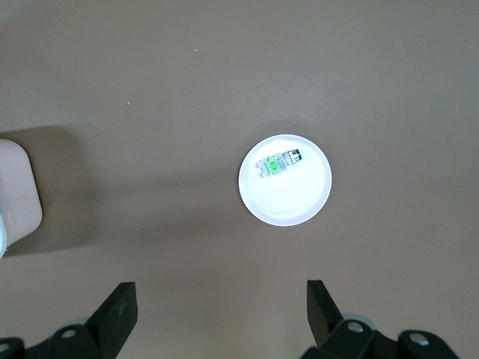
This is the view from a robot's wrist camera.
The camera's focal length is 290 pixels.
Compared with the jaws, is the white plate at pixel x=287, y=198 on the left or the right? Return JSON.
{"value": "right"}
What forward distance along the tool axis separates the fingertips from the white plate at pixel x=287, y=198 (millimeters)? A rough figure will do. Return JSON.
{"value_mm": 432}
